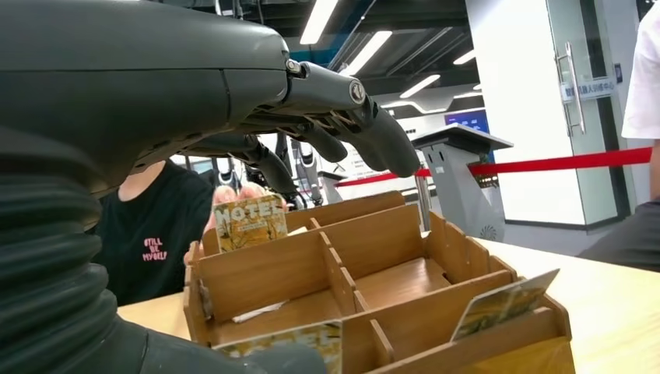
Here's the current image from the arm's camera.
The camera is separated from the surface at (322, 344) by 15.3 cm.
